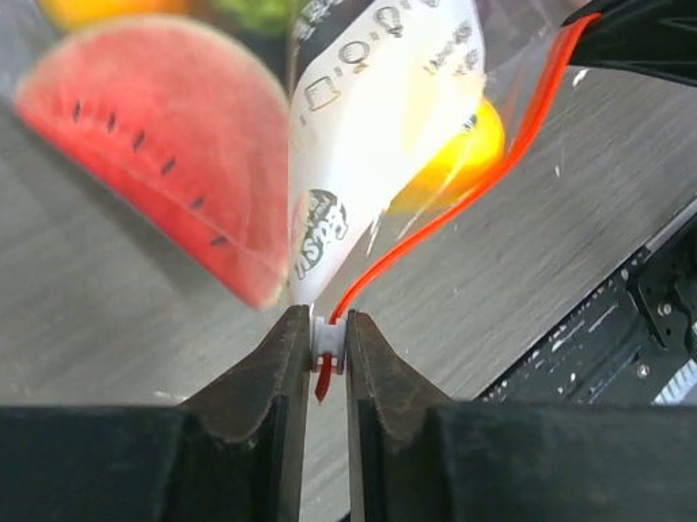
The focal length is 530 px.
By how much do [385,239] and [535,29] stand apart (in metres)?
0.222

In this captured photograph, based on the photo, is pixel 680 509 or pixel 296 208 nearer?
pixel 680 509

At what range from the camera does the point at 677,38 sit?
0.716 ft

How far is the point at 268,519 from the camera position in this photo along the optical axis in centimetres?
6.5

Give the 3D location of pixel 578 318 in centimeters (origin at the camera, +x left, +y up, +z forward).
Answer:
(-17.9, -4.5, 41.9)

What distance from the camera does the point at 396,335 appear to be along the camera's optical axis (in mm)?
345

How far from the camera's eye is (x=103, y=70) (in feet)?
0.709

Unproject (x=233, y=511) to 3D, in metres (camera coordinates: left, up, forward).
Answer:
(0.012, -0.027, 0.056)

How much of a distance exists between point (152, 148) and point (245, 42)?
58mm

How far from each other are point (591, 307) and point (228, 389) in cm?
40.0

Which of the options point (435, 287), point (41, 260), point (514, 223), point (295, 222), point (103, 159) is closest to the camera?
point (295, 222)

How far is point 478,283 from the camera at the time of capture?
37.8cm

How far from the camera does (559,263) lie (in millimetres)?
415

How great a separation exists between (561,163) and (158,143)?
0.327 metres

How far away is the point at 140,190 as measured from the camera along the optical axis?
21.1 cm

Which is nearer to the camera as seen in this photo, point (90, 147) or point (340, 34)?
point (340, 34)

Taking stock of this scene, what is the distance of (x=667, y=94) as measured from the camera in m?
0.494

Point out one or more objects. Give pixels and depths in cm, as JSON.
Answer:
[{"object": "white slider", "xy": [326, 333], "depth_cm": 13.9}, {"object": "watermelon slice", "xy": [155, 133], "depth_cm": 20.9}]
